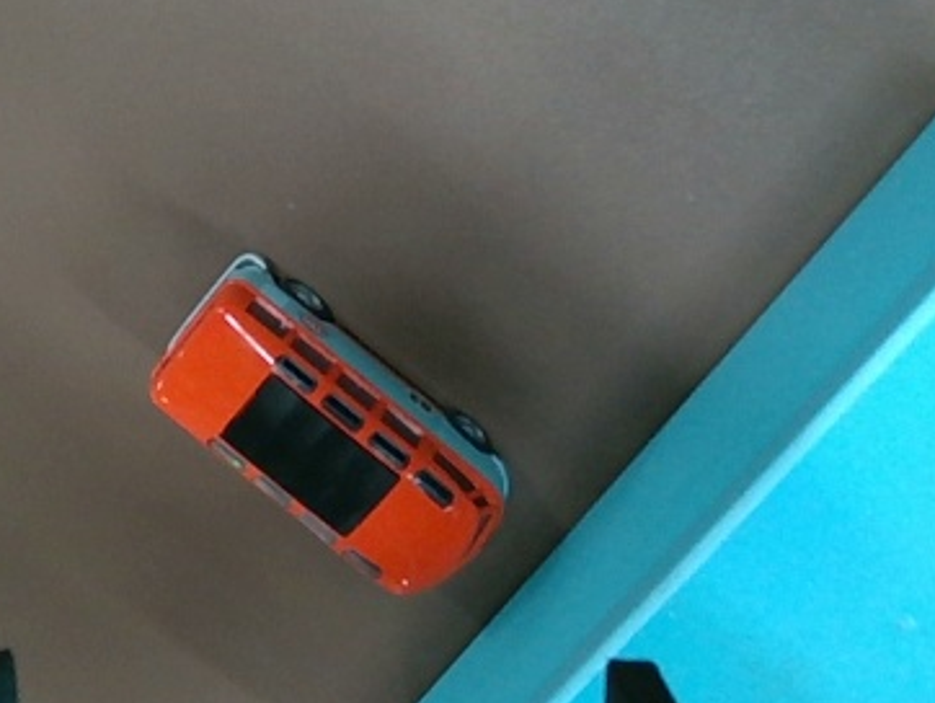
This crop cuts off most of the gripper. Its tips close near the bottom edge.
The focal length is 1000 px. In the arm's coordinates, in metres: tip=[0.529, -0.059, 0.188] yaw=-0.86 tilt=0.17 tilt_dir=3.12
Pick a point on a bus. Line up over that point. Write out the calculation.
Bus: pixel (331, 430)
Where the gripper would land: (407, 371)
Gap right in the picture ~ -0.020 m
Gap up in the picture ~ -0.008 m
Picture right, in the arm's axes = (cos(yaw), sin(yaw)) = (cos(-0.86), sin(-0.86)) = (0.652, -0.758)
Picture up, in the arm's axes = (-sin(yaw), cos(yaw)) = (0.758, 0.652)
Move = gap right * picture right + gap up * picture up = -0.020 * (0.652, -0.758) + (-0.008) * (0.758, 0.652) = (-0.019, 0.010) m
New position = tip + move = (0.529, -0.059) + (-0.019, 0.010) = (0.510, -0.049) m
Length of the move = sqrt((-0.019)**2 + 0.010**2) = 0.021 m
Lined up before moving (within 0.02 m)? 0.021 >= 0.02, so no
